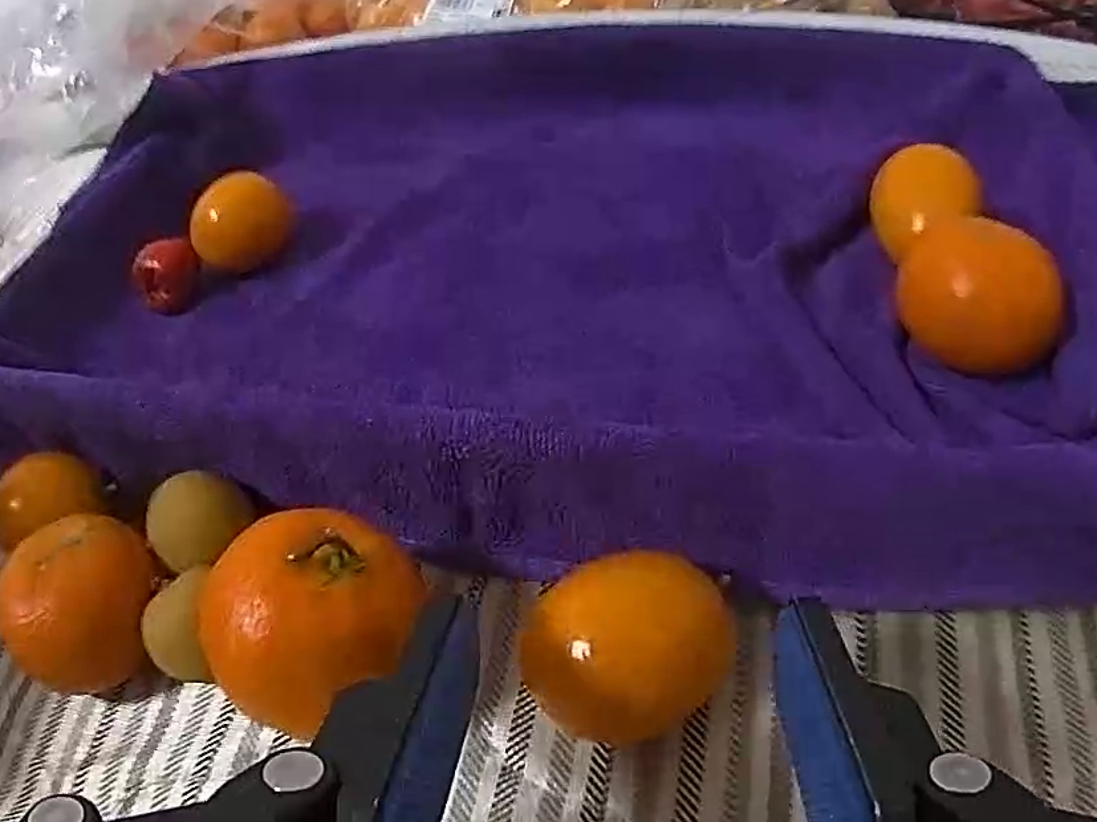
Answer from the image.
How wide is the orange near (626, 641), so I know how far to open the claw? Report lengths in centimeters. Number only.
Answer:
3.4
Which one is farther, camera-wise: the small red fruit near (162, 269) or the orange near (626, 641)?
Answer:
small red fruit
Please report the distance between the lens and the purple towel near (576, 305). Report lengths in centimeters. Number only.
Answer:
21.9
